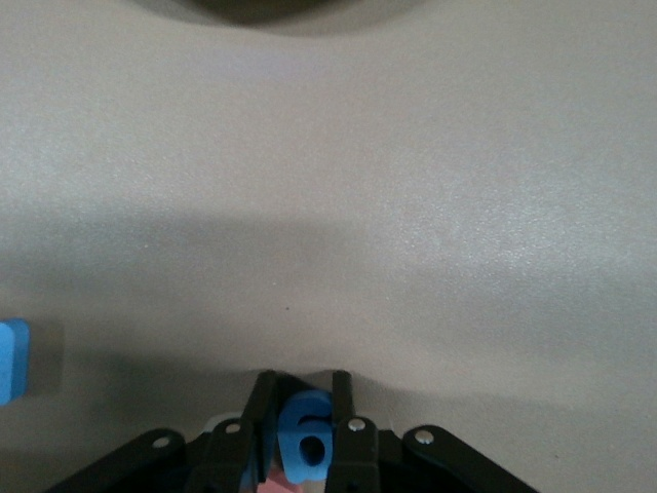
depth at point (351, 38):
155 millimeters
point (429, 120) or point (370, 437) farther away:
point (429, 120)
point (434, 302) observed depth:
156 millimeters
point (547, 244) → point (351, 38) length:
112 millimeters
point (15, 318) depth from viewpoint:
158 millimeters
